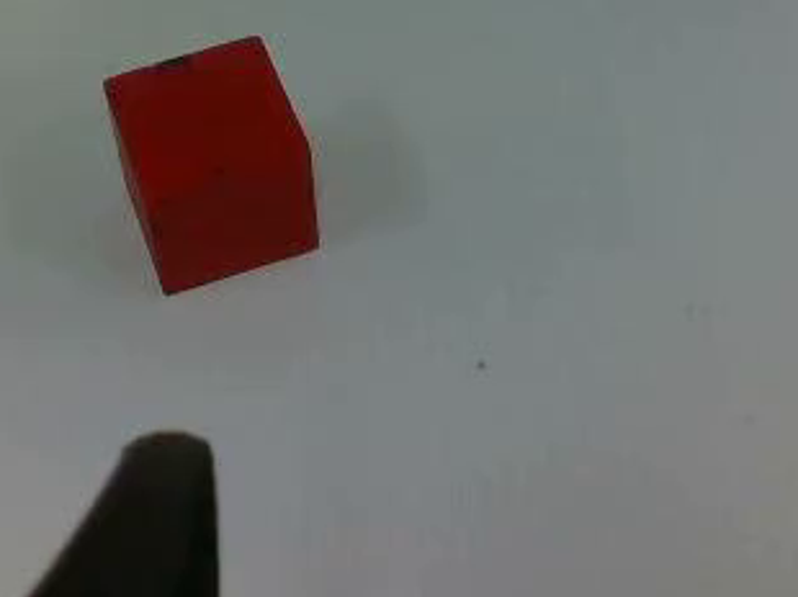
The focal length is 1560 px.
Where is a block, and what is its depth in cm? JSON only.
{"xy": [212, 160], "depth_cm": 41.6}
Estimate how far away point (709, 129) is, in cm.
48.9
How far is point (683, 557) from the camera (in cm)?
39.6
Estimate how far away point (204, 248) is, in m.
0.44
